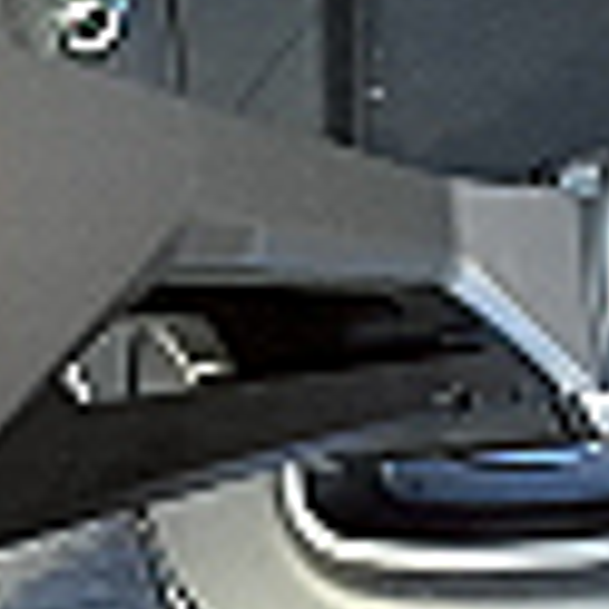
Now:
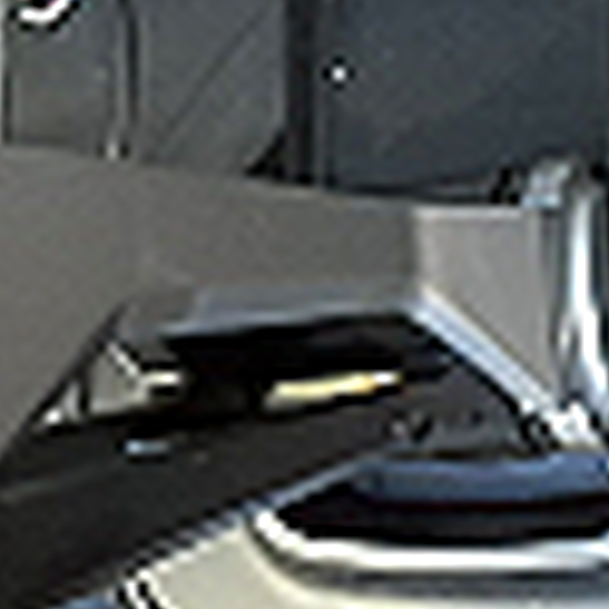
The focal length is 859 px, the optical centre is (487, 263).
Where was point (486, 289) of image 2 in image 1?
[520, 267]
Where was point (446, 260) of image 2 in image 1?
[484, 233]
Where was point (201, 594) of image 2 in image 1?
[241, 601]
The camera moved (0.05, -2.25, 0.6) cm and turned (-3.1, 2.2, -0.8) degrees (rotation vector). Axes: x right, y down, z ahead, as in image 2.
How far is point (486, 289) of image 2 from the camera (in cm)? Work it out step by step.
Same point in image 1: (520, 267)
Lens distortion: small
With the camera's turn undone = (520, 267) rotated by (3.1, -2.2, 0.8) degrees = (487, 221)
Disparity in y = 221 - 289 = -68 px
Pixels from centre = 221 - 263 = -42 px
Depth = (focal length × move down - pixels from centre × move ahead) / disparity = (859 × (-2.25) - (-42) × 0.6) / (-68) = (-1932.75 - (-25.2)) / (-68) = -1907.55 / (-68) = 28.1 cm
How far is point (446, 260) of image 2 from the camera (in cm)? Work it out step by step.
Same point in image 1: (484, 233)
Lens distortion: small
With the camera's turn undone = (484, 233) rotated by (3.1, -2.2, 0.8) degrees = (452, 186)
Disparity in y = 186 - 260 = -74 px
Pixels from centre = 186 - 263 = -77 px
Depth = (focal length × move down - pixels from centre × move ahead) / disparity = (859 × (-2.25) - (-77) × 0.6) / (-74) = (-1932.75 - (-46.2)) / (-74) = -1886.55 / (-74) = 25.5 cm
